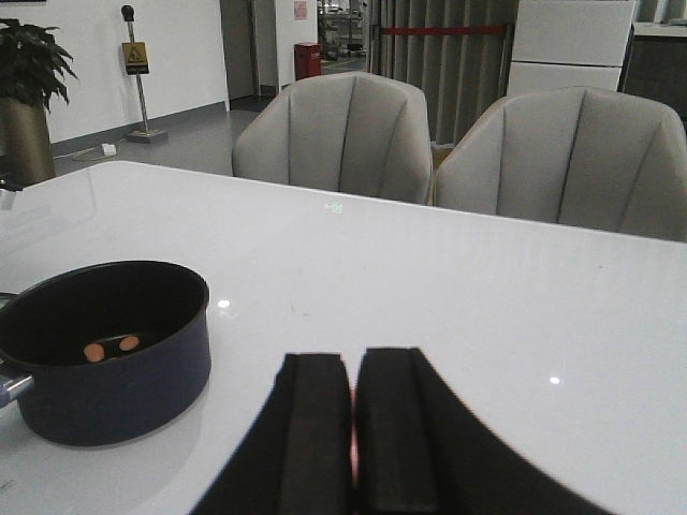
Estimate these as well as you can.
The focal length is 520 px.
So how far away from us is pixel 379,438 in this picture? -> Its depth is about 8.4 cm.
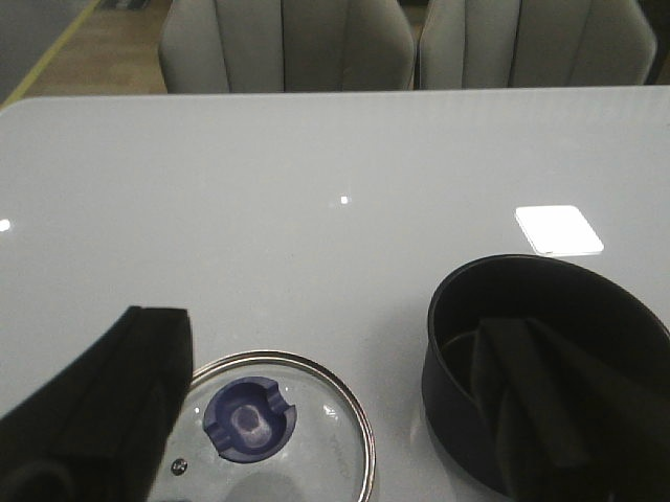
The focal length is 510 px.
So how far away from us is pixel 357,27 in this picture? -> Its depth is about 101.0 cm.
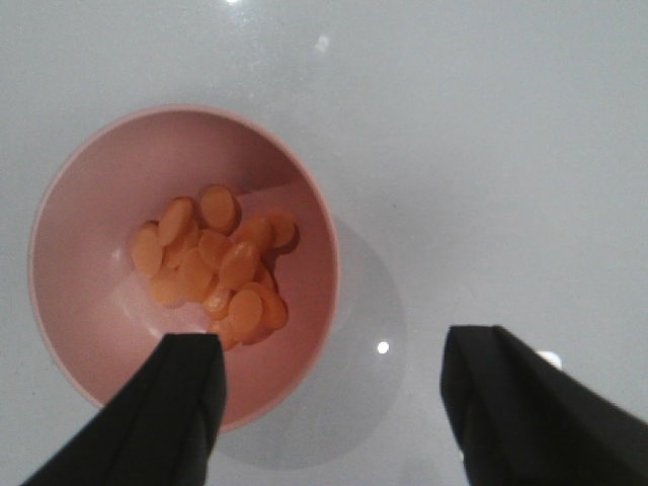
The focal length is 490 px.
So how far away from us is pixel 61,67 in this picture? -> Its depth is about 27.6 cm.
